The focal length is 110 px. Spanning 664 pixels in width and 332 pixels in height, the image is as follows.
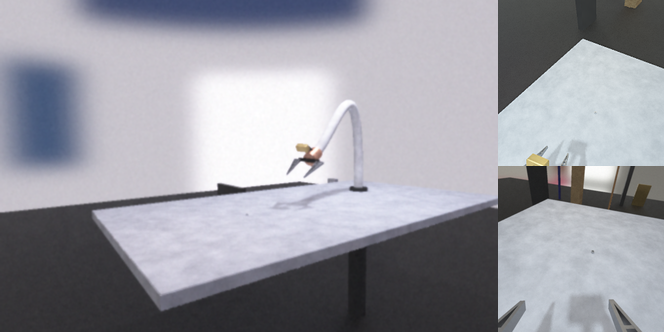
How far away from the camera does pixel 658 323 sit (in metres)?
0.208

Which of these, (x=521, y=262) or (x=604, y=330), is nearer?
(x=604, y=330)

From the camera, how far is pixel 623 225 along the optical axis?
0.532m

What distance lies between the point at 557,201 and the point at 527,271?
58.2 cm

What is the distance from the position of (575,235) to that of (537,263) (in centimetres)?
17.6

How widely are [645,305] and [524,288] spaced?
250 millimetres

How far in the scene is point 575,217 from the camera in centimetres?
54.9

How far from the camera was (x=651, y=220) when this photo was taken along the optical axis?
608mm

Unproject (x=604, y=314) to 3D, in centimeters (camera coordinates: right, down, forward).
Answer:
(4.4, 12.1, 21.2)

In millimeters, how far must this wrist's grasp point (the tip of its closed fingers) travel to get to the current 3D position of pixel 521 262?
241

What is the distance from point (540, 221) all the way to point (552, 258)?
237mm

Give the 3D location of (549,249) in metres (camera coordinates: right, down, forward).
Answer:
(-0.094, 0.001, 0.345)

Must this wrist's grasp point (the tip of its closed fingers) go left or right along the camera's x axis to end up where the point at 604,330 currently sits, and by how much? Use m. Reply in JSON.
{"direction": "right", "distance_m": 0.052}

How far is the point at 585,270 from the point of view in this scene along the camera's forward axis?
292 mm

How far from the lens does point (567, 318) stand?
0.658ft

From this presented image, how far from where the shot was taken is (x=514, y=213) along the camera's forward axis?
207.1 cm

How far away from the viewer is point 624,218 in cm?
59.4

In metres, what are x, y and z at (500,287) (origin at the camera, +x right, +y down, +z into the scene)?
(-0.166, 0.079, 0.235)

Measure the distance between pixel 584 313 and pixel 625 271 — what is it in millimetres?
157

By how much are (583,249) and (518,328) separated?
0.243m

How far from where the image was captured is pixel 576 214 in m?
0.580
